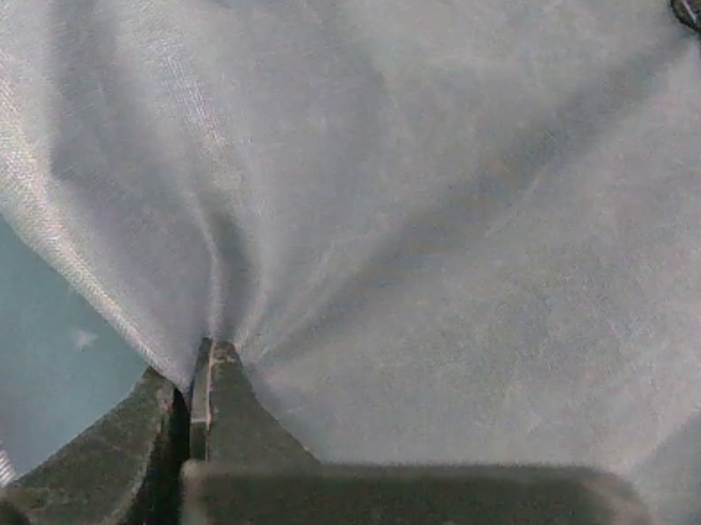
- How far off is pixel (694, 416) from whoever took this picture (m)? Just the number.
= 0.243
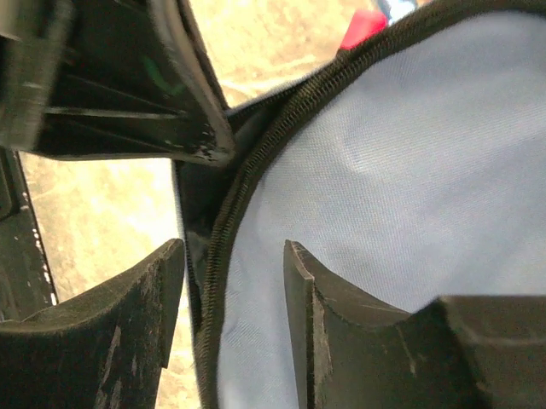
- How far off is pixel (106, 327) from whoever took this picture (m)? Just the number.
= 0.067
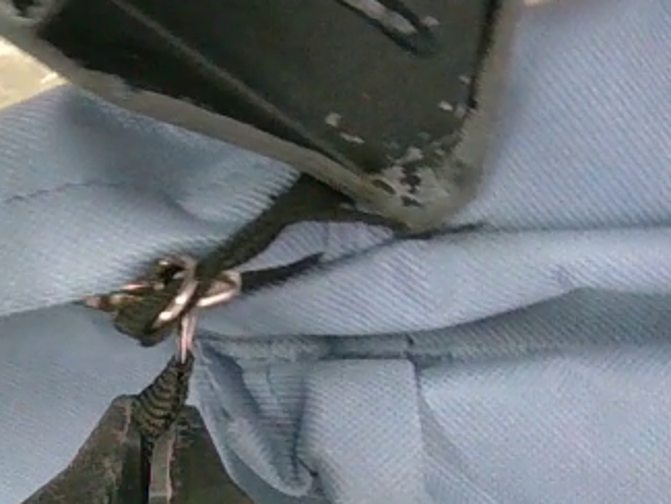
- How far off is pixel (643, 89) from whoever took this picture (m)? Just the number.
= 0.144
